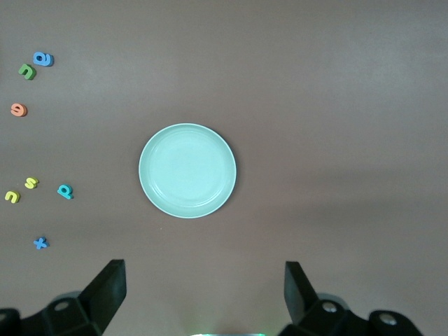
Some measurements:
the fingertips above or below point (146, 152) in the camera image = Below.
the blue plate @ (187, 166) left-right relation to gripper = Left.
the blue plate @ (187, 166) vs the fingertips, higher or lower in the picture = Higher.
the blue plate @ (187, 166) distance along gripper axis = 414 mm.
